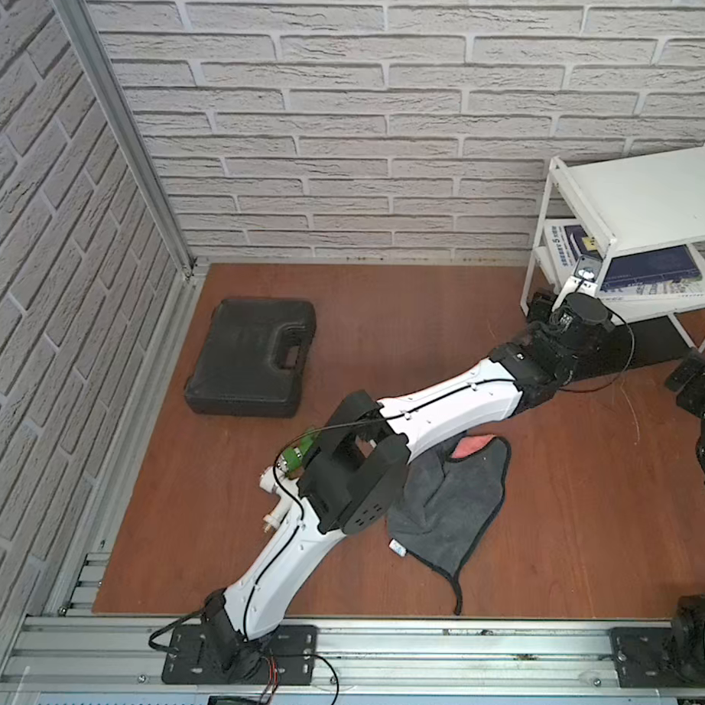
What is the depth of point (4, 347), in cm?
72.4
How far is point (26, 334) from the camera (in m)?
0.764
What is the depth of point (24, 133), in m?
0.757
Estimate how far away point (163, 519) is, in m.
0.885
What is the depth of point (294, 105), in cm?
97.6
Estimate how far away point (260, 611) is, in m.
0.623
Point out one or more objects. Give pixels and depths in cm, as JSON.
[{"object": "black plastic tool case", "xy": [225, 359], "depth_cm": 100.2}]
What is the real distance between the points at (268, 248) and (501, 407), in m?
0.779
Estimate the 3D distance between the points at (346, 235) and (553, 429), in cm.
59.8
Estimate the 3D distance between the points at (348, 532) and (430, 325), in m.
0.620
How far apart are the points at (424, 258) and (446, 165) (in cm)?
24.7
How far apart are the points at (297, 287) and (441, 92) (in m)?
0.501
